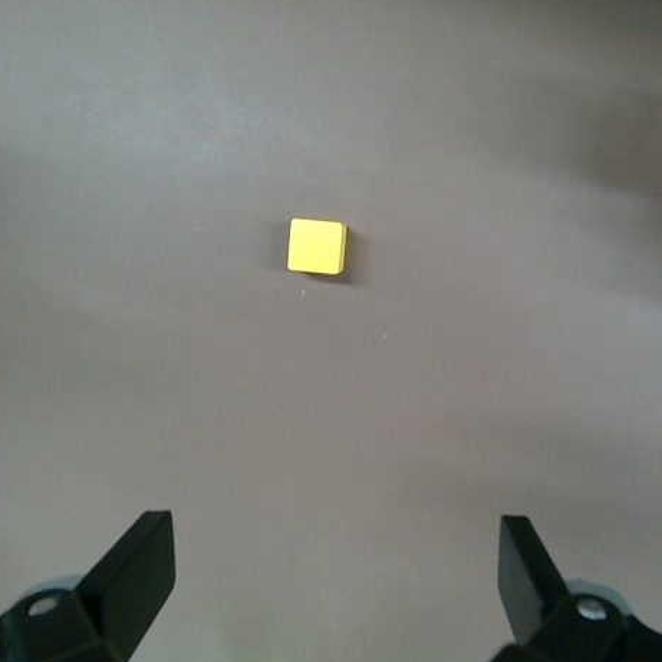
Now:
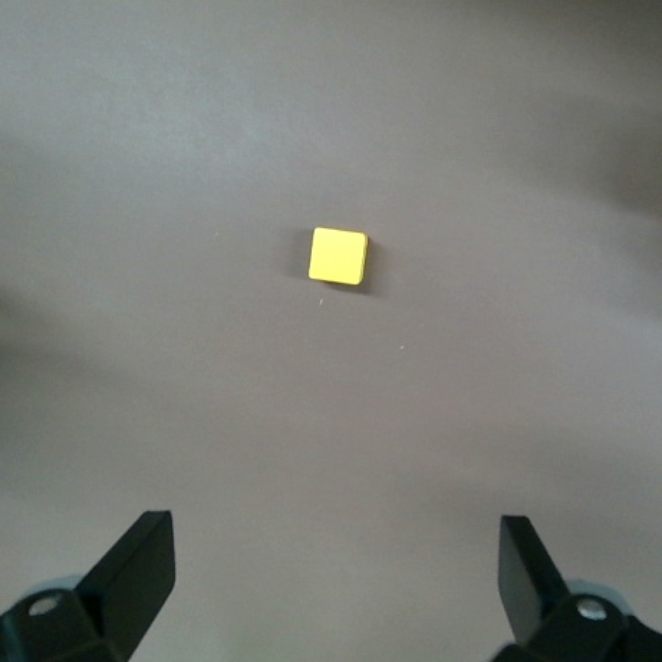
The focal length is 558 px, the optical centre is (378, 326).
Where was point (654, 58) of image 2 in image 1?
[628, 33]
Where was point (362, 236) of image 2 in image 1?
[340, 225]
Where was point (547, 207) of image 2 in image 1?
[526, 189]
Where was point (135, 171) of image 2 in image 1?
[112, 170]
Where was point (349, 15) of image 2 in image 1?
[319, 3]
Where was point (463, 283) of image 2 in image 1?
[444, 269]
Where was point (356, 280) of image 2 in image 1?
[336, 270]
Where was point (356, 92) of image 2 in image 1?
[329, 81]
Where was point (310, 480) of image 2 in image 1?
[300, 471]
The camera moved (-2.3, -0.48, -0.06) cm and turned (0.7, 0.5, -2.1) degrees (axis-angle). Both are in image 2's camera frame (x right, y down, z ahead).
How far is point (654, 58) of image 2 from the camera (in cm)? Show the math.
Same point in image 1: (628, 33)
Lens distortion: small
Corrected for the turn = (628, 33) rotated by (-0.7, -0.5, 2.1) degrees = (631, 52)
Parallax in x = 631 - 654 = -23 px
Pixels from centre = 631 - 378 = 253 px
Depth = (focal length × move right - pixels from centre × move ahead) / parallax = (558 × (-2.3) - 253 × (-0.06)) / (-23) = (-1283.4 - (-15.18)) / (-23) = -1268.22 / (-23) = 55.1 cm
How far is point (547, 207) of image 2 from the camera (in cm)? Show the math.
Same point in image 1: (526, 189)
Lens distortion: small
Corrected for the turn = (526, 189) rotated by (-0.7, -0.5, 2.1) degrees = (525, 202)
Parallax in x = 525 - 547 = -22 px
Pixels from centre = 525 - 378 = 147 px
Depth = (focal length × move right - pixels from centre × move ahead) / parallax = (558 × (-2.3) - 147 × (-0.06)) / (-22) = (-1283.4 - (-8.82)) / (-22) = -1274.58 / (-22) = 57.9 cm
